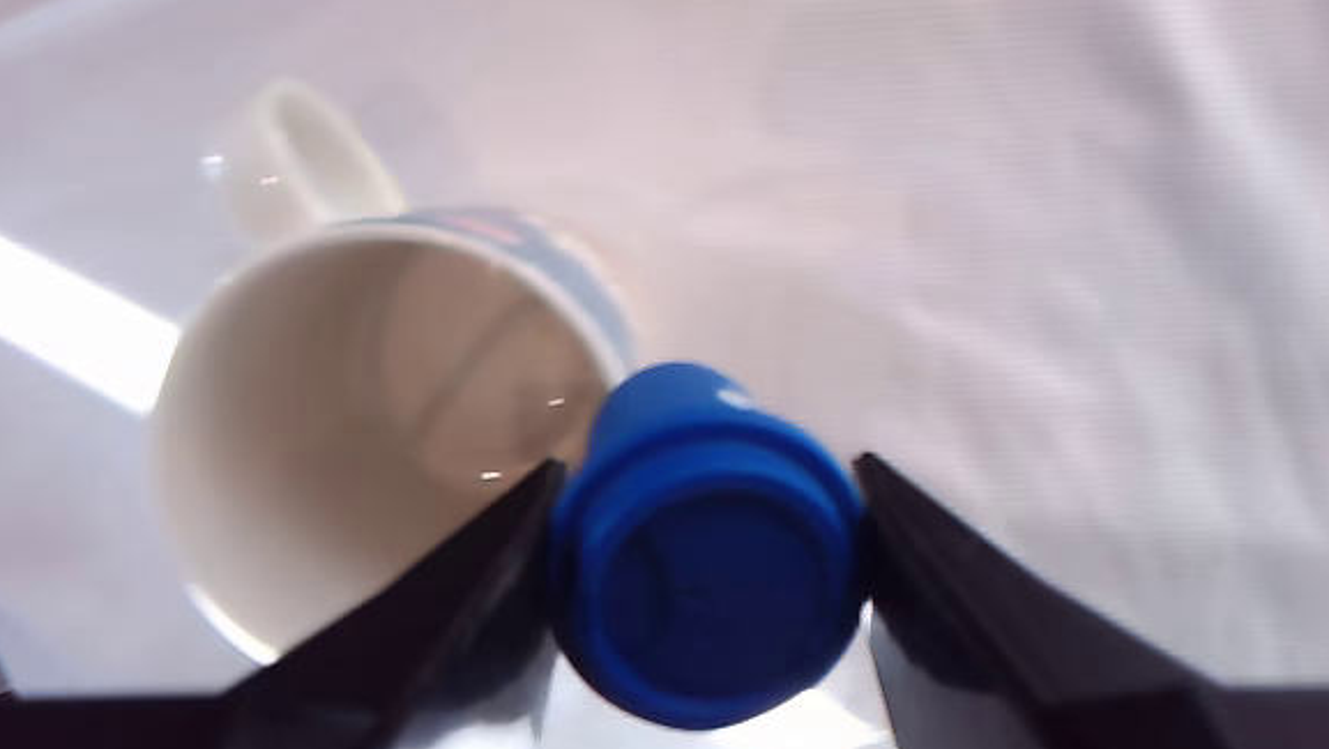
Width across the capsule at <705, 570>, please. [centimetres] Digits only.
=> 3.3
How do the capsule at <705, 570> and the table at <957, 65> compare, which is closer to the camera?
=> capsule
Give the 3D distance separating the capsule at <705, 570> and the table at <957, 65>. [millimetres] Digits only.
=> 167
